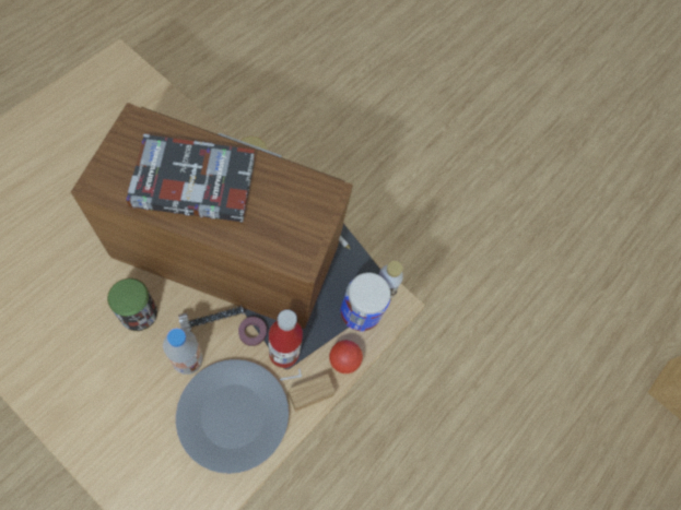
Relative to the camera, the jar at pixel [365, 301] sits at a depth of 114 centimetres.
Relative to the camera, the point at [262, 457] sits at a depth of 112 centimetres.
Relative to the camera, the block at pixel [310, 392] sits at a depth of 115 centimetres.
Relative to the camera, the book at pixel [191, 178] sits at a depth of 102 centimetres.
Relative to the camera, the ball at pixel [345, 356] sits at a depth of 116 centimetres.
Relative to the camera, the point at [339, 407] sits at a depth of 182 centimetres.
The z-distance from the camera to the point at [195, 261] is 109 centimetres.
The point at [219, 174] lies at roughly 103 centimetres from the camera.
